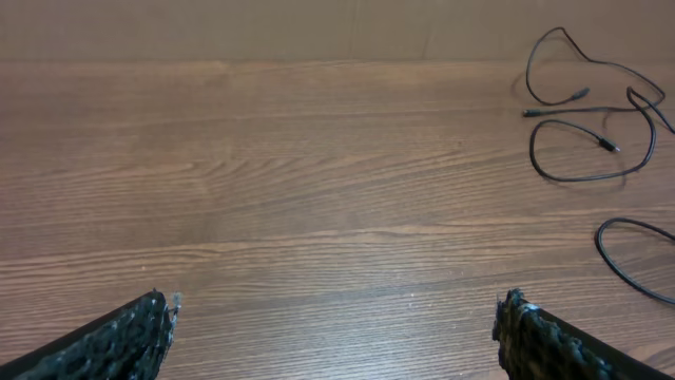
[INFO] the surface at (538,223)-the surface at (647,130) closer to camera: The surface at (538,223)
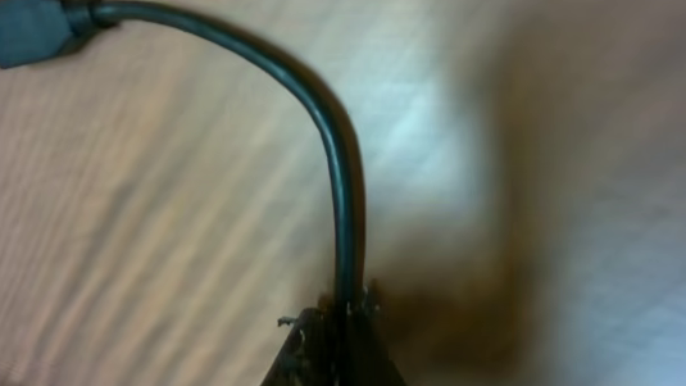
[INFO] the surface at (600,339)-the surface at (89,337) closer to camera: The surface at (600,339)
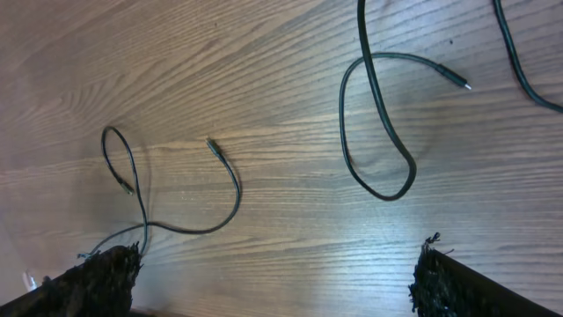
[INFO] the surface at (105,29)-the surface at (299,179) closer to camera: The surface at (299,179)
